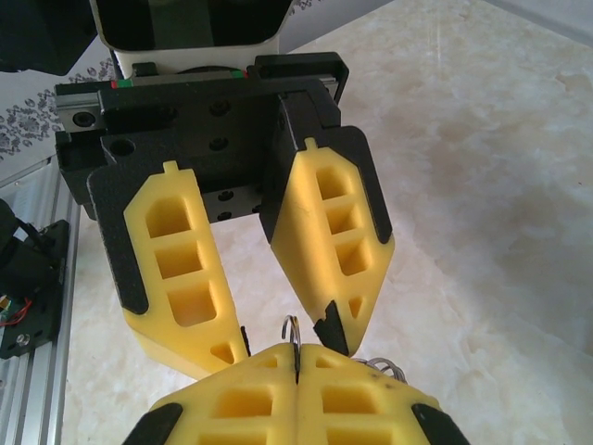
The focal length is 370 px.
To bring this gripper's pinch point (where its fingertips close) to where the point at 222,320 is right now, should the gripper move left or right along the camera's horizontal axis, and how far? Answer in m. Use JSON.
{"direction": "left", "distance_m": 0.020}

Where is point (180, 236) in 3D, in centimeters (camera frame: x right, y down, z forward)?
(-3.1, 0.3, 9.5)

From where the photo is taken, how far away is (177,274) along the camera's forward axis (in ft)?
0.34

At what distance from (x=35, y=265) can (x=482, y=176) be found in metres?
0.53

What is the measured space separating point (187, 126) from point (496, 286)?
29.1 cm

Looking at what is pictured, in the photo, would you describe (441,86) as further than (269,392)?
Yes

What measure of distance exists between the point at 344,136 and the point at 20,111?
0.71m

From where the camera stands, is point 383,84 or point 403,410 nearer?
point 403,410

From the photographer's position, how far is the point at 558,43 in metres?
0.46

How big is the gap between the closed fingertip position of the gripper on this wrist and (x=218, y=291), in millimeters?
28

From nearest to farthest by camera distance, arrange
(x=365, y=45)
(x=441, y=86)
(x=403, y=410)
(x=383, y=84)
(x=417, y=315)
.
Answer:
(x=403, y=410)
(x=417, y=315)
(x=441, y=86)
(x=383, y=84)
(x=365, y=45)

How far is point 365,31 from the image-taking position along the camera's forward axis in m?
0.61

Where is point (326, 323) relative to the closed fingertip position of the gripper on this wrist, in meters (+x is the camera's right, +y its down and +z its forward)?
(0.009, -0.005, 0.022)

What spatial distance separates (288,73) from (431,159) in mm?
317

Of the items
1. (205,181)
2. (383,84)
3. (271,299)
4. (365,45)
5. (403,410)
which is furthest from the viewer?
(365,45)

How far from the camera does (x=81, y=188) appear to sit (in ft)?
0.40

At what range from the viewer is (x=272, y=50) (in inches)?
5.19

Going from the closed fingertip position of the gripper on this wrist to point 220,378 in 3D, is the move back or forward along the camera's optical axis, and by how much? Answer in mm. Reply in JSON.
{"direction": "back", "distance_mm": 20}

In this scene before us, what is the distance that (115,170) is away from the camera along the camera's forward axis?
0.311 feet

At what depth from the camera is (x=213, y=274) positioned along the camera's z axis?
3.78 inches

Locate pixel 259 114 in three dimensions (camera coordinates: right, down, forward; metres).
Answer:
(-0.012, -0.038, 0.123)

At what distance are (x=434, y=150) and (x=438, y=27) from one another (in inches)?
10.54

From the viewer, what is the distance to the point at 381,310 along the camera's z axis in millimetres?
324

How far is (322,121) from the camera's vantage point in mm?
119

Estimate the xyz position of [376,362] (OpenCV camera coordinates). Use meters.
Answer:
(0.065, 0.111, 0.297)

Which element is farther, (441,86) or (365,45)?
(365,45)

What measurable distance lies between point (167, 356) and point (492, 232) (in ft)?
1.06
